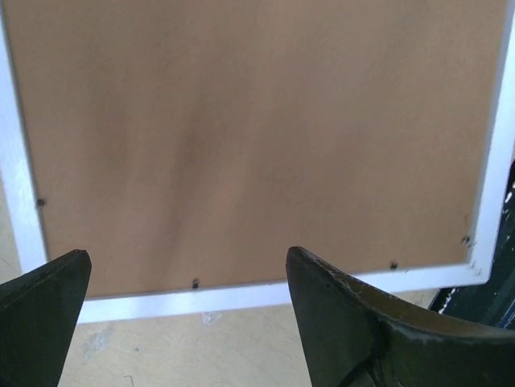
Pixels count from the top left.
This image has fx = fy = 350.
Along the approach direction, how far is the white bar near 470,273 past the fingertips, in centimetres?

The white bar near 470,273 is 6.6 cm ahead.

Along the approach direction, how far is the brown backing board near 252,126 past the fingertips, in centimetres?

The brown backing board near 252,126 is 11.8 cm ahead.

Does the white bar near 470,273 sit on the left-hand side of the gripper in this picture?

no

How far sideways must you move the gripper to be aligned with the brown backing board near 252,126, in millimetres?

It comes to 40 mm right.

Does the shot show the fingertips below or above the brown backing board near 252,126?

The fingertips appear below the brown backing board near 252,126 in the shot.

